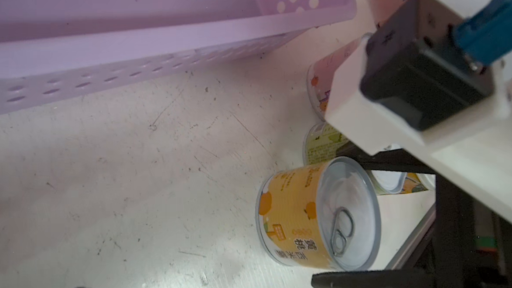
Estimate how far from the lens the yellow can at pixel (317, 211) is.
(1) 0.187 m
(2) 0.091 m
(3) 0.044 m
(1) 0.187 m
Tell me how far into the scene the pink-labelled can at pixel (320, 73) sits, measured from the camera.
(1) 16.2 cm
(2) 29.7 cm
(2) 29.7 cm
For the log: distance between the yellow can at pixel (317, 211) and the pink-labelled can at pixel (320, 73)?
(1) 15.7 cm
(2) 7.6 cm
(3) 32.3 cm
(1) 15.7 cm
